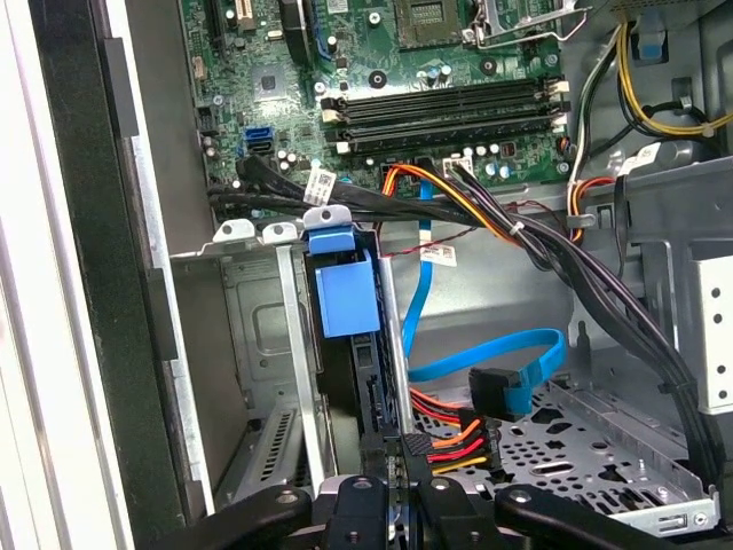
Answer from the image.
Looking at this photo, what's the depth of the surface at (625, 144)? 318mm, roughly.
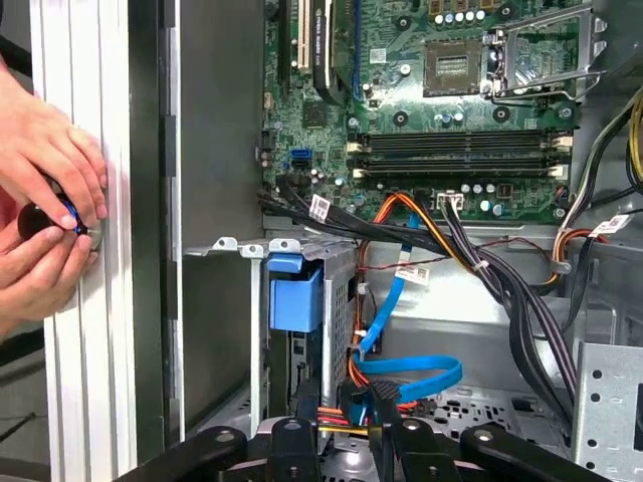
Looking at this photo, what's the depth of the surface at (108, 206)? 430mm, roughly.
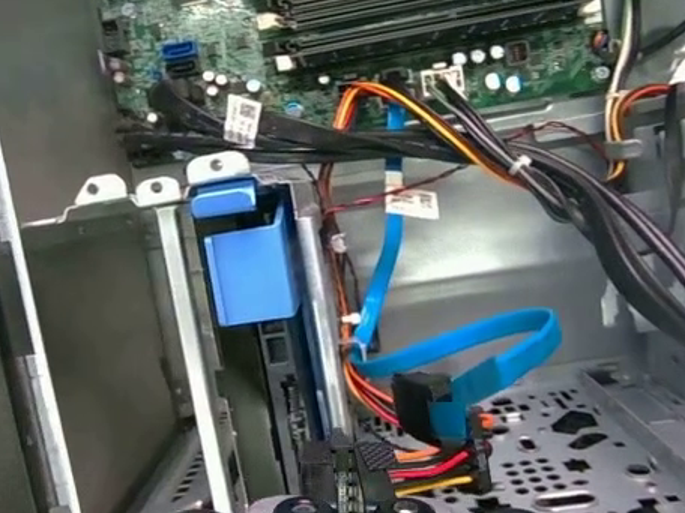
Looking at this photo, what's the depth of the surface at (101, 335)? 239mm, roughly.
